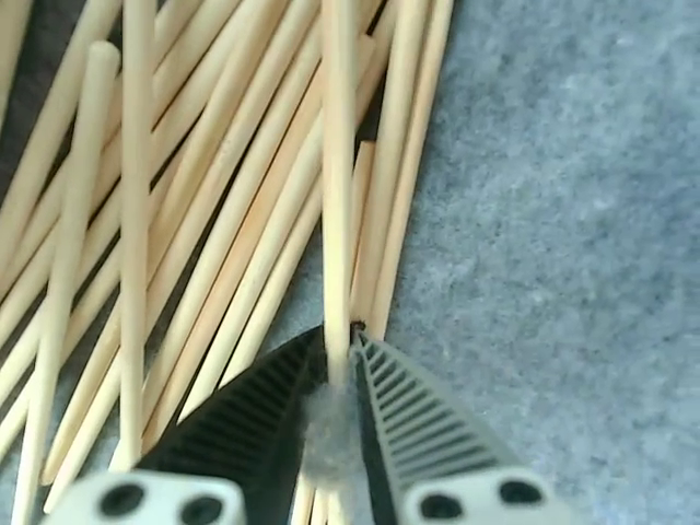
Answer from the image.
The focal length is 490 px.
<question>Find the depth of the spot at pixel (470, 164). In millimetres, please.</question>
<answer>About 114 mm from the camera.</answer>
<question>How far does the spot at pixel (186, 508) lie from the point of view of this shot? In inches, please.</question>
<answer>3 in from the camera.</answer>
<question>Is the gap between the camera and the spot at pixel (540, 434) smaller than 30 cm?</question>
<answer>yep</answer>
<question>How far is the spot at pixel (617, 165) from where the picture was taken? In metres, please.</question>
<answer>0.11 m, roughly.</answer>
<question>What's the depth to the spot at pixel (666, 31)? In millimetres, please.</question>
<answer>Close to 99 mm.</answer>
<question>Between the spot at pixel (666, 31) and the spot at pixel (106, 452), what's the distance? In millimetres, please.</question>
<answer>Roughly 192 mm.</answer>
